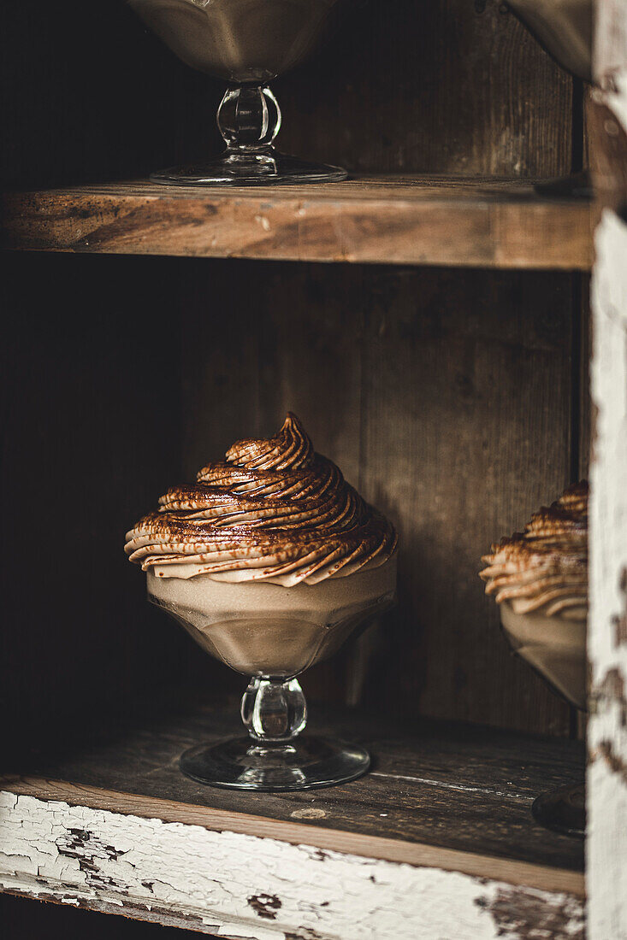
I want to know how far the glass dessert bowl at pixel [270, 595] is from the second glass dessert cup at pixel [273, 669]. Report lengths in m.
Approximately 0.043m.
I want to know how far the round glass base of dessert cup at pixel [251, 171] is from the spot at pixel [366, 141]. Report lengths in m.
Approximately 0.088m.
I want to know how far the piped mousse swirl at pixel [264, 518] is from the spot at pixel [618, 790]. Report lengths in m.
Approximately 0.176m.
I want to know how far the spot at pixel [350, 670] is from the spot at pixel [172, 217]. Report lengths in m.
Approximately 0.253m.
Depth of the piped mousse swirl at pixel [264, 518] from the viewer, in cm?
69.1cm or so.
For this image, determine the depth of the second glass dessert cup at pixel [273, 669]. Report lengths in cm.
It's 71.0cm away.
